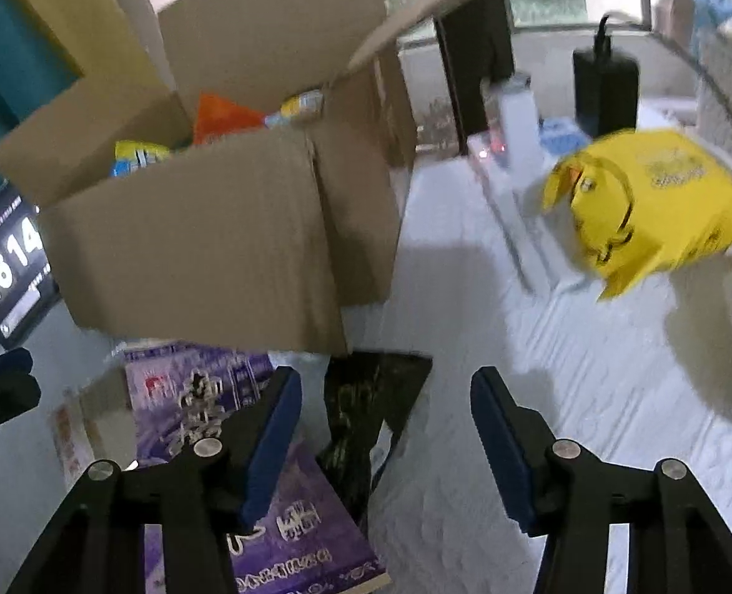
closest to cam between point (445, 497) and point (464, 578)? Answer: point (464, 578)
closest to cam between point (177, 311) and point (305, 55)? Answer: point (177, 311)
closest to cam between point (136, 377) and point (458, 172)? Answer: point (136, 377)
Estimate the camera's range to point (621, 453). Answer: 133 millimetres
